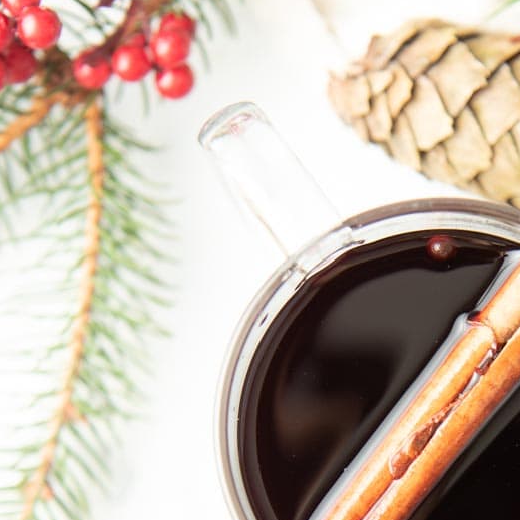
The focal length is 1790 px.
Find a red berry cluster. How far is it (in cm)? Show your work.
Location: (145, 58)
Endpoints: (73, 74), (191, 46)
Size in the image = sqrt((191 - 73)**2 + (74 - 46)**2) = 121 px
Physical size ~ 2.4 cm
Depth = focal length * physical size / size in the image = 1790 * 2.4 / 121 = 35.5 cm
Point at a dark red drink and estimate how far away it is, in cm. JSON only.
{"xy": [488, 487], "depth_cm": 33.5}
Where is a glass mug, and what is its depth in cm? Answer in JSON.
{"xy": [431, 412], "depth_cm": 33.2}
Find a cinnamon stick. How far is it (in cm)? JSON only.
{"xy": [436, 423], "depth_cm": 33.2}
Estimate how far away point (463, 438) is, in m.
0.333
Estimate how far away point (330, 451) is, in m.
0.336
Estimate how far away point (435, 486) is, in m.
0.335
